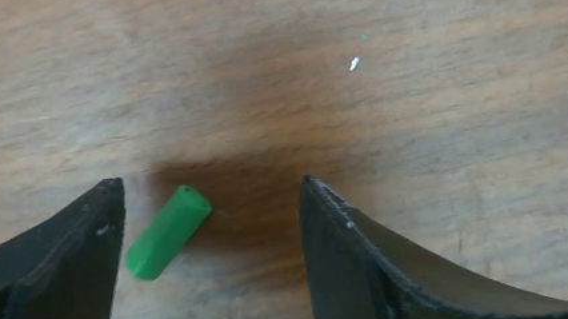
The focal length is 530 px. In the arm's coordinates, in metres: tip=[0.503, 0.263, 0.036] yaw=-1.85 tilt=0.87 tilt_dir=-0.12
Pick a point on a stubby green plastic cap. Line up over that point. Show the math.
Stubby green plastic cap: at (168, 231)
Spot straight below the gripper: (218, 185)
Error right in the picture ≈ -0.014 m
Error up in the picture ≈ -0.013 m
Picture right, in the arm's axes = (cos(yaw), sin(yaw)) = (cos(-1.85), sin(-1.85)) = (-0.276, -0.961)
Picture up, in the arm's axes = (-sin(yaw), cos(yaw)) = (0.961, -0.276)
Move = error right × picture right + error up × picture up = -0.014 × (-0.276, -0.961) + (-0.013) × (0.961, -0.276) = (-0.009, 0.017) m
Goal = tip + move = (0.503, 0.263) + (-0.009, 0.017) = (0.494, 0.280) m
Distance to move = √((-0.009)² + 0.017²) = 0.019 m
Already lined up (within 0.02 m)? 0.019 < 0.02, so yes
